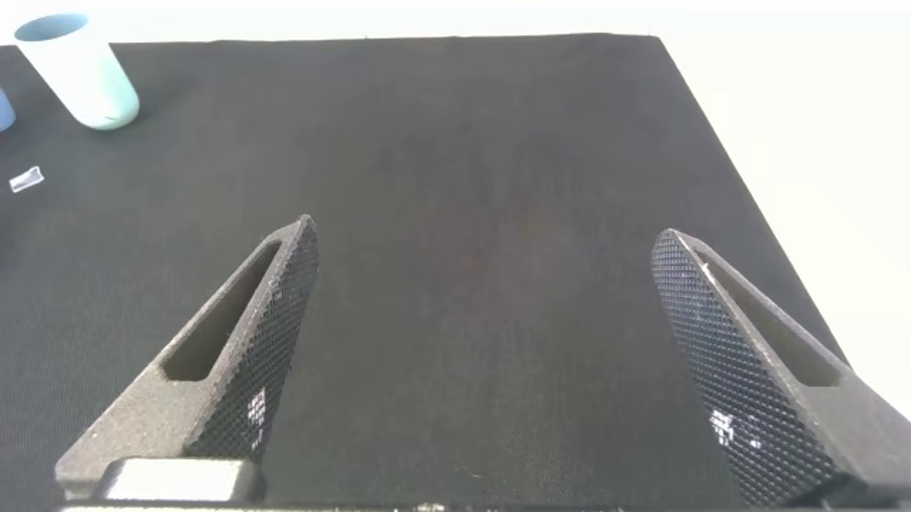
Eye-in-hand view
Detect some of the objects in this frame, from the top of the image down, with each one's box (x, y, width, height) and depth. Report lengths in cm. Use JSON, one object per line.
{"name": "light blue cup", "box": [14, 13, 125, 116], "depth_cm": 43.9}
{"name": "small white plastic scrap", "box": [10, 166, 34, 27], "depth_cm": 46.3}

